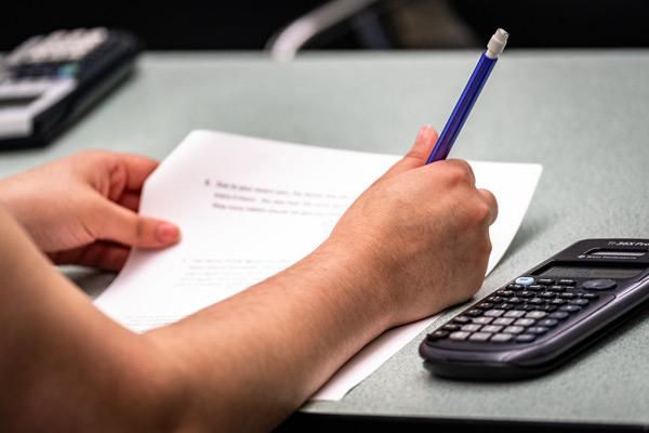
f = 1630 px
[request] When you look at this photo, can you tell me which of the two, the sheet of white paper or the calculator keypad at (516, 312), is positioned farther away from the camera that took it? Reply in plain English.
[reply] Depth comparison of the sheet of white paper and the calculator keypad at (516, 312): the farther is the sheet of white paper.
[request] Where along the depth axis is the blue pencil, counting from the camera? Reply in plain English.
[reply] Judging by eye, the blue pencil is 854 mm from the camera.
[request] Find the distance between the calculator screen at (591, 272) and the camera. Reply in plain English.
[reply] Seen from the camera, the calculator screen at (591, 272) lies at a depth of 828 mm.
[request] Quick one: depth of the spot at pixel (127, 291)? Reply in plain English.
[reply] The camera sees the spot at pixel (127, 291) at a depth of 915 mm.
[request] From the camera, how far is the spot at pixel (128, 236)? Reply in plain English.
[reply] The camera's distance to the spot at pixel (128, 236) comes out to 955 mm.
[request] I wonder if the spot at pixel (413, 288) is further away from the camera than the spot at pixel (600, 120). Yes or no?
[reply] No.
